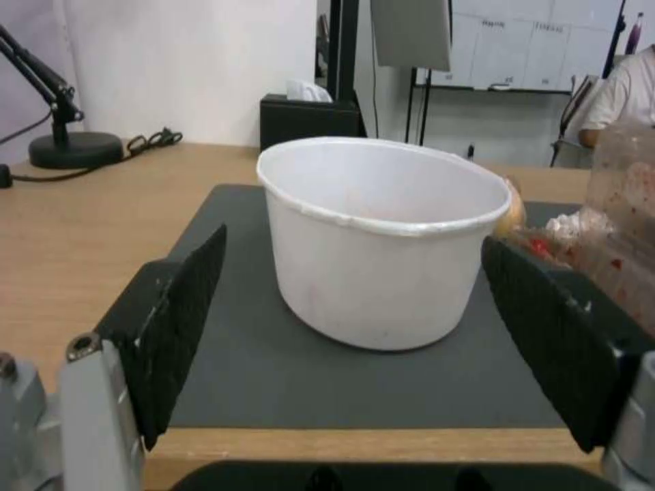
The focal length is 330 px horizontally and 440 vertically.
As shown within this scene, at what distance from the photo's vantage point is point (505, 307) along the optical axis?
4.46 inches

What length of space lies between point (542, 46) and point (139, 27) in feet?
10.001

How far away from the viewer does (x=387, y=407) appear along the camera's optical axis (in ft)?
0.777

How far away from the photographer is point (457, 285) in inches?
10.50

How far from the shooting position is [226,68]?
2.509 feet

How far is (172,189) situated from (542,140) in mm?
3405

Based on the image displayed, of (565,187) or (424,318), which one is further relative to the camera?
(565,187)

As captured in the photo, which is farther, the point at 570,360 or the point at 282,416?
the point at 282,416

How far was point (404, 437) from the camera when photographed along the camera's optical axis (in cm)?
22.0

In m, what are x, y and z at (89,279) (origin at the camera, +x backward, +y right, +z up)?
(-0.337, -0.243, -0.026)

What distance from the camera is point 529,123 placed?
2962 mm

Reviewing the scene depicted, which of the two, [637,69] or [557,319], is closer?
[557,319]

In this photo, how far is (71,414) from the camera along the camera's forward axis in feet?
0.210

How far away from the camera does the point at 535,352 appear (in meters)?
0.099

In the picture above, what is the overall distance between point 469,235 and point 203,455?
0.694ft

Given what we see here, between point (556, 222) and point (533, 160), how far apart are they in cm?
313.3

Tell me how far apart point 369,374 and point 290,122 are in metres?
0.499

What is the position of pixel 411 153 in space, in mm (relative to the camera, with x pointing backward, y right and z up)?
(-401, 104, 84)

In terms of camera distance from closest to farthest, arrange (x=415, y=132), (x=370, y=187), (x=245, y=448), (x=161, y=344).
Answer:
(x=161, y=344) → (x=245, y=448) → (x=370, y=187) → (x=415, y=132)

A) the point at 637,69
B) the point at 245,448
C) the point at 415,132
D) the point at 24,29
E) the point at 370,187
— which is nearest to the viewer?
the point at 245,448

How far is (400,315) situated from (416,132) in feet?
9.458

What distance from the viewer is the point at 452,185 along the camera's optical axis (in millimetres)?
359

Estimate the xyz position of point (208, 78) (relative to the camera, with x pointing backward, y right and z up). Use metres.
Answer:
(-0.770, -0.273, 0.293)
